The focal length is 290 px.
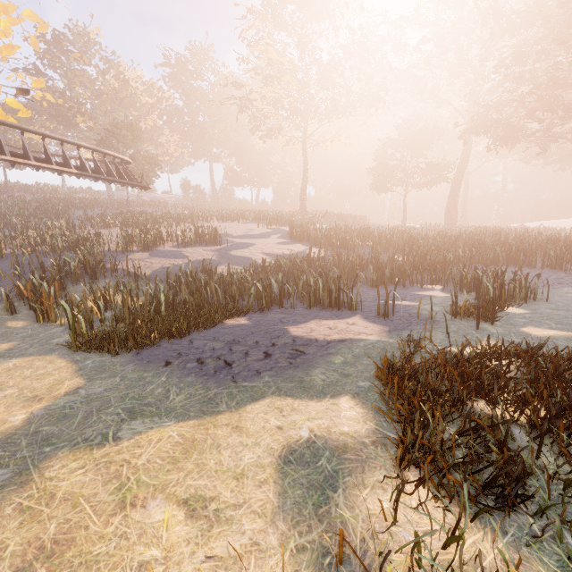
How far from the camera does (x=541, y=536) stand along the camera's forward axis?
7.27 ft

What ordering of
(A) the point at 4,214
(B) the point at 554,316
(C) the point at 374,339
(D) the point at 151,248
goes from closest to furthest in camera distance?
(C) the point at 374,339 → (B) the point at 554,316 → (D) the point at 151,248 → (A) the point at 4,214

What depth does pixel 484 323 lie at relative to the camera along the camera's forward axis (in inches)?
299

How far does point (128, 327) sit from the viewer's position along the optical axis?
293 inches

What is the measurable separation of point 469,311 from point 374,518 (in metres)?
7.67

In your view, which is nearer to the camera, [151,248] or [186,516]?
[186,516]

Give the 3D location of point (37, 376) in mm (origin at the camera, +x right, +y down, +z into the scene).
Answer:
(-4678, 1711, 5395)

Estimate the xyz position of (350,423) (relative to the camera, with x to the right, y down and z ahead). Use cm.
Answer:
(85, 181, 377)

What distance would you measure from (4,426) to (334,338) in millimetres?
5883

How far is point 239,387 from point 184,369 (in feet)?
4.59

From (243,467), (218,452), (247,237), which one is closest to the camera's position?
(243,467)

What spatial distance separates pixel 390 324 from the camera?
7809 mm

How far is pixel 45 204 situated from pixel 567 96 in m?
60.0

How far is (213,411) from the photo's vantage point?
13.4 ft

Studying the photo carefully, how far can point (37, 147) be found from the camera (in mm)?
41500

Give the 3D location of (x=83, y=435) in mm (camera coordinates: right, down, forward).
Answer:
(-2584, 1911, 3650)

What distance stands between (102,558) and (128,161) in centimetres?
2346

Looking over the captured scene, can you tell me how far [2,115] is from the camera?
1359 centimetres

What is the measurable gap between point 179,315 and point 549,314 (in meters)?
10.9

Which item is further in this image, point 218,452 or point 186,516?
point 218,452

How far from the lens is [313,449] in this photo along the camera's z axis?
3.33 meters

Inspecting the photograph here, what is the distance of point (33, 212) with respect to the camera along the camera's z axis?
99.2 ft
